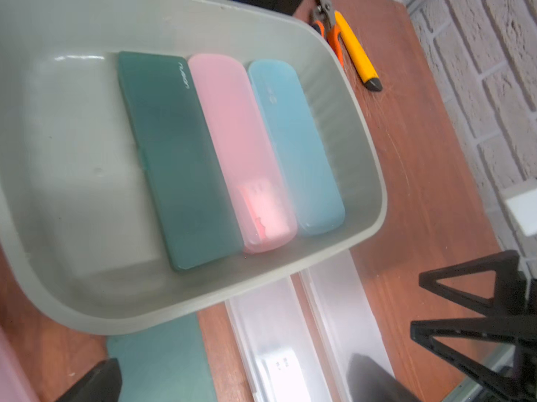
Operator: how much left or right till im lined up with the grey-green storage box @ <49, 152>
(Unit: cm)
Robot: Roughly 15.4 centimetres left for the grey-green storage box @ <49, 152>.
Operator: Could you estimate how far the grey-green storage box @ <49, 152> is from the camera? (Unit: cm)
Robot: Somewhere near 20.2 centimetres.
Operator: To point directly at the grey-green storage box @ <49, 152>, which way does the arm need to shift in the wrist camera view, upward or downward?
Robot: Looks like up.
